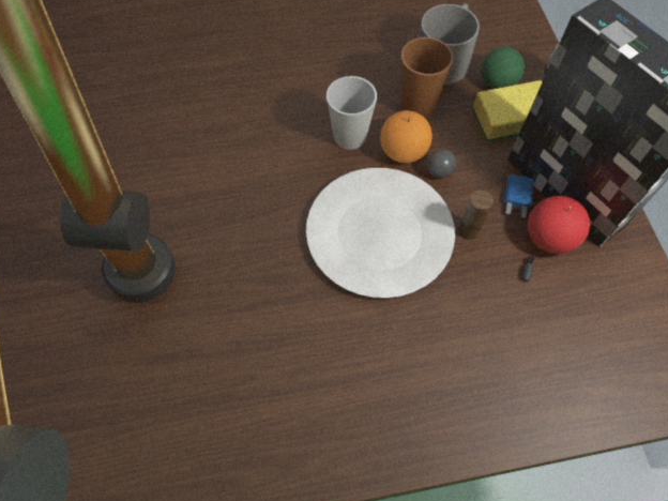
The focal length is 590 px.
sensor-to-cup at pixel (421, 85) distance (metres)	0.869
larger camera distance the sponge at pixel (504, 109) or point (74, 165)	sponge at pixel (504, 109)
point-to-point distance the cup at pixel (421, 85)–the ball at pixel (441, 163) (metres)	0.118
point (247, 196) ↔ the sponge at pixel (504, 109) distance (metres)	0.414
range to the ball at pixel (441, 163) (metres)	0.866
